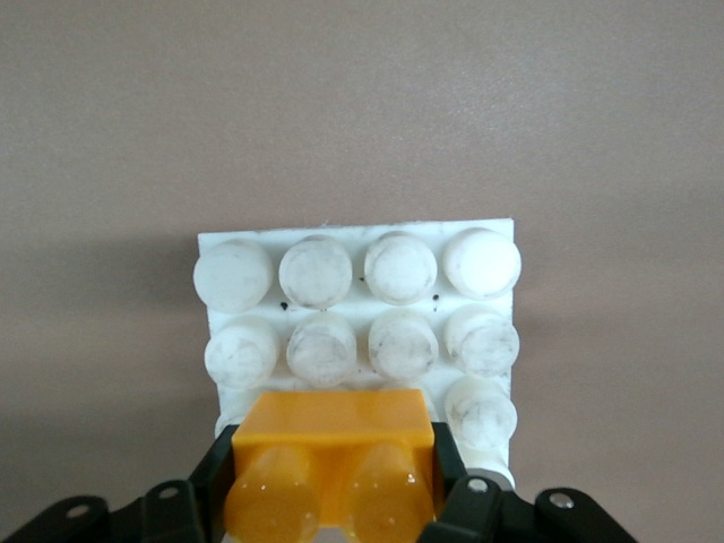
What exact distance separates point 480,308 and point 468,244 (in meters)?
0.03

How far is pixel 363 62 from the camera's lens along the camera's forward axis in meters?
0.17

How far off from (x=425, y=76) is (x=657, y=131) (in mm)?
96

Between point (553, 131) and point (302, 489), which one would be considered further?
point (553, 131)

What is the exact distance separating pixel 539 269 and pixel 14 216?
0.22m

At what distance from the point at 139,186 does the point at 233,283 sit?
60mm

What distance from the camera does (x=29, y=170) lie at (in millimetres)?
175

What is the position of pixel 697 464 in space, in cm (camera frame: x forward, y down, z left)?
(20.9, 9.0, -15.9)

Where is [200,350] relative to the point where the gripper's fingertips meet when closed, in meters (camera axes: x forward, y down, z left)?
(0.028, -0.030, 0.062)

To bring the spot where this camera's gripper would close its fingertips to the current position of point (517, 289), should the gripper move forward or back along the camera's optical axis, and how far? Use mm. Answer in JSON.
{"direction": "forward", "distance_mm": 23}

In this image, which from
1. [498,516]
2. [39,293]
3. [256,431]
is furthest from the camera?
[39,293]

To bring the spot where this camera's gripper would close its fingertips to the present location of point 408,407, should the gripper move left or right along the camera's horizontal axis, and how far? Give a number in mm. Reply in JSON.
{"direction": "right", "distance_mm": 25}

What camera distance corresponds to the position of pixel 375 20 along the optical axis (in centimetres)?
16.4

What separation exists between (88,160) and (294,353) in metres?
0.11

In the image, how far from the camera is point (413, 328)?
16.5 cm

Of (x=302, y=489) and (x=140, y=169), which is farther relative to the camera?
(x=140, y=169)

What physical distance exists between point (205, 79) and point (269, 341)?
0.339 feet

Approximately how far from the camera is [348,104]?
0.559 feet

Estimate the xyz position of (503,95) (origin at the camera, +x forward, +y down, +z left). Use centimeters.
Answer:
(17.0, -7.1, -5.4)

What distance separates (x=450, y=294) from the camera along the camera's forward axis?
0.571 feet

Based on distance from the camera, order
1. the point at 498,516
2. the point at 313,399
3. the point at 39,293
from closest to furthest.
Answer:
the point at 498,516
the point at 313,399
the point at 39,293

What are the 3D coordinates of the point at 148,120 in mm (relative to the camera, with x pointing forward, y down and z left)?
(171, -61, 85)

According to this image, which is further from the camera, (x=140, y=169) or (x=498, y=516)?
(x=140, y=169)

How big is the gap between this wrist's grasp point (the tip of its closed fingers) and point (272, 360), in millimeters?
40

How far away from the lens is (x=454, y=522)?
93 millimetres

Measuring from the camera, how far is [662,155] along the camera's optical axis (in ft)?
0.58

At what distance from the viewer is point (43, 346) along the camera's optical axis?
0.19 meters
